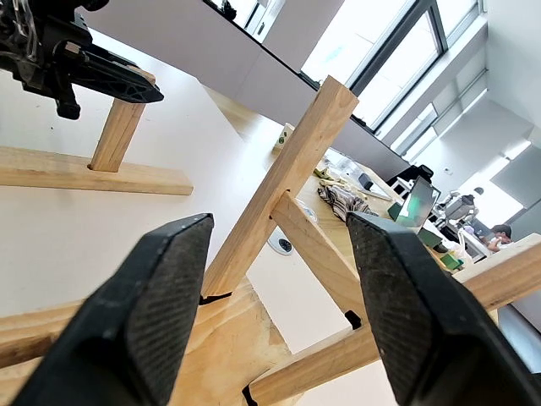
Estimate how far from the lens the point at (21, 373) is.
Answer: About 14.8 centimetres
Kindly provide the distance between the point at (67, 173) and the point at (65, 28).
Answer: About 13.6 centimetres
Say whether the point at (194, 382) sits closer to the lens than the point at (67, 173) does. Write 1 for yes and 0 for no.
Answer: 1
